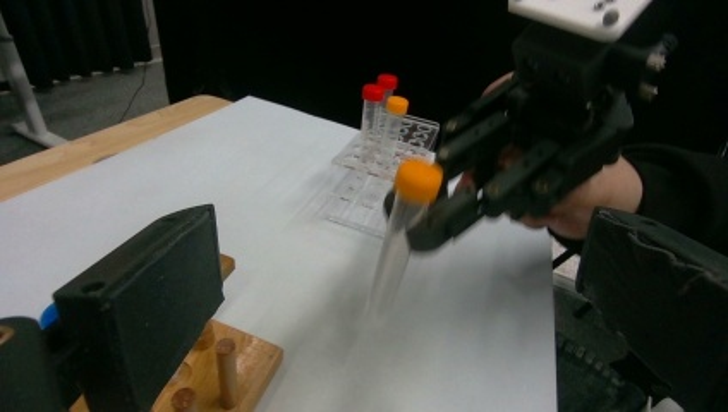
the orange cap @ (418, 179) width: 0.8 in
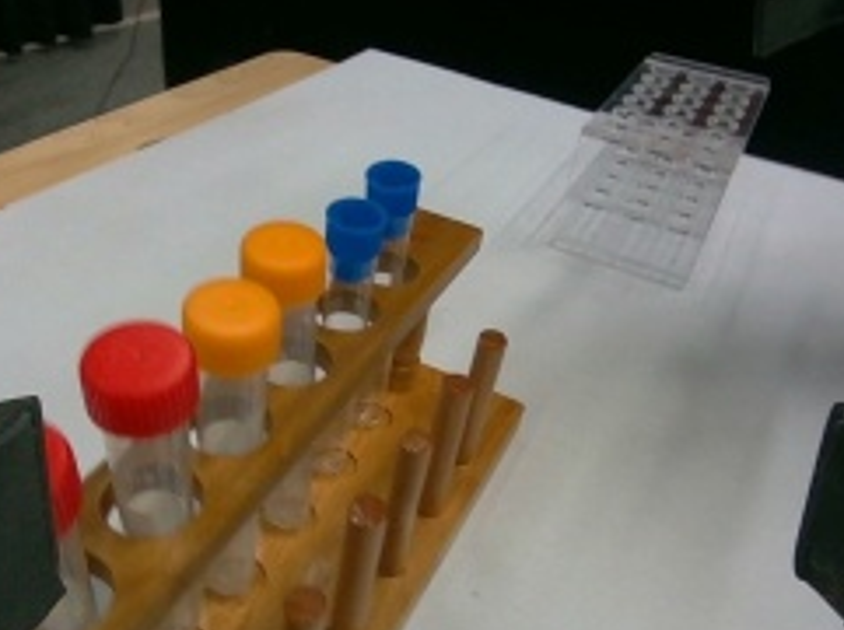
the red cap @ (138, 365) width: 0.8 in
